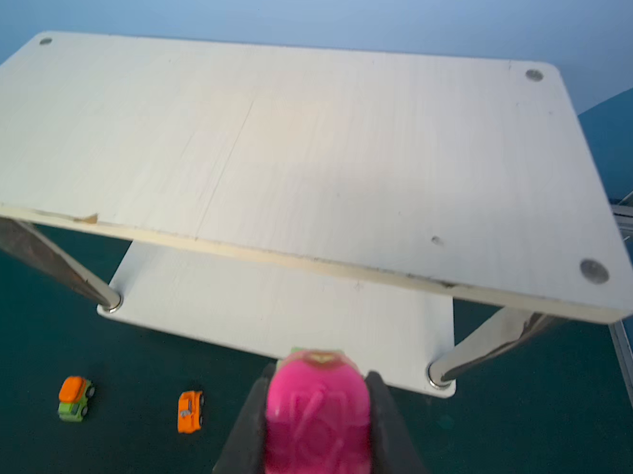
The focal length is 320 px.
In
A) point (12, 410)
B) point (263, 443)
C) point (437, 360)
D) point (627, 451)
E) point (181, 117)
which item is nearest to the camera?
point (263, 443)

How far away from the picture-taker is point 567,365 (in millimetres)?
483

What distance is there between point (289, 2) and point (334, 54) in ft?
0.467

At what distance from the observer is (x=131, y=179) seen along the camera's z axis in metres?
0.211

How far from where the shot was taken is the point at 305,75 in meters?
0.261

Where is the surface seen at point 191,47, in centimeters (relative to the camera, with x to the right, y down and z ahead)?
(-11.8, -16.8, 28.8)

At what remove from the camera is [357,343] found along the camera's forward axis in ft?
1.439

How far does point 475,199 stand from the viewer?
19.6cm

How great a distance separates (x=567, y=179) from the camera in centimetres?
20.1

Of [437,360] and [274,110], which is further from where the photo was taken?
[437,360]

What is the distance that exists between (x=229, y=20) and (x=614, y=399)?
2.259 feet

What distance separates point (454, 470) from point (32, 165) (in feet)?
1.757

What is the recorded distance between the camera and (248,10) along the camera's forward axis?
1.217ft

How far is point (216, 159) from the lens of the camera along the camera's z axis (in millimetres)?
218

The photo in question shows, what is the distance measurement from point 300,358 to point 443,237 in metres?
0.132

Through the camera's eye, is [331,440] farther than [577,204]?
No

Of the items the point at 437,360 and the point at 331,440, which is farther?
the point at 437,360

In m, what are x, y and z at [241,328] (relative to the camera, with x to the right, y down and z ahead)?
(-0.105, 0.118, 0.452)

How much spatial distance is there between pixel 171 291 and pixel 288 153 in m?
0.354

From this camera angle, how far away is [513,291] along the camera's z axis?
0.555 feet

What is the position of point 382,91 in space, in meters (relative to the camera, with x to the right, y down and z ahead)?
(0.052, -0.108, 0.249)

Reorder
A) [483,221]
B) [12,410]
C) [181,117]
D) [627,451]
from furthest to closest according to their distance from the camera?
1. [12,410]
2. [627,451]
3. [181,117]
4. [483,221]

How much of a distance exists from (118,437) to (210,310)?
0.200 m
